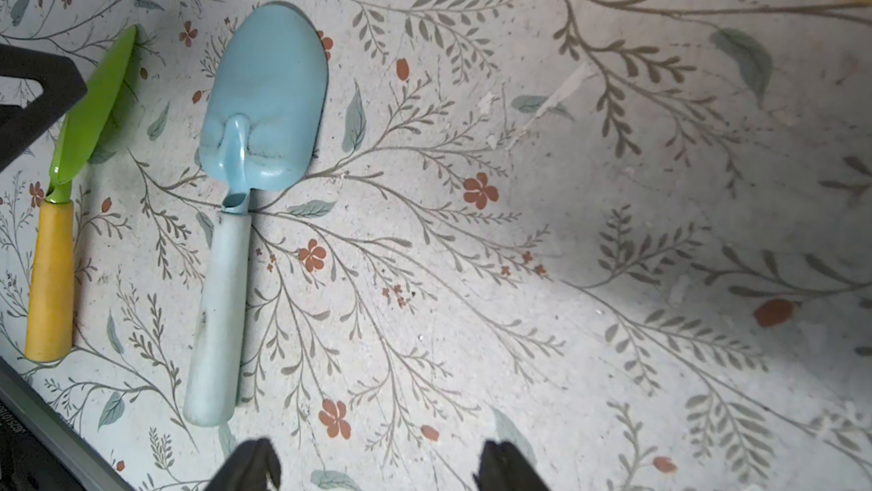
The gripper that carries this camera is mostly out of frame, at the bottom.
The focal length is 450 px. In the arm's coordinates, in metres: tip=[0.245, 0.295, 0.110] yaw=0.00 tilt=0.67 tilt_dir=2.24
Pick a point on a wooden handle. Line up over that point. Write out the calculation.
Wooden handle: at (51, 299)
Going straight down, the gripper lands at: (491, 352)
Gap right in the picture ≈ -0.274 m
Gap up in the picture ≈ 0.004 m
Picture right, in the arm's axes = (cos(yaw), sin(yaw)) = (cos(0.00), sin(0.00)) = (1.000, 0.000)
Picture up, in the arm's axes = (-sin(yaw), cos(yaw)) = (0.000, 1.000)
Move = gap right × picture right + gap up × picture up = -0.274 × (1.000, 0.000) + 0.004 × (0.000, 1.000) = (-0.274, 0.004) m
Target = tip + move = (0.245, 0.295) + (-0.274, 0.004) = (-0.029, 0.299) m
Length of the move = √((-0.274)² + 0.004²) = 0.274 m
Lined up already (within 0.02 m)? 0.274 ≥ 0.02, so no
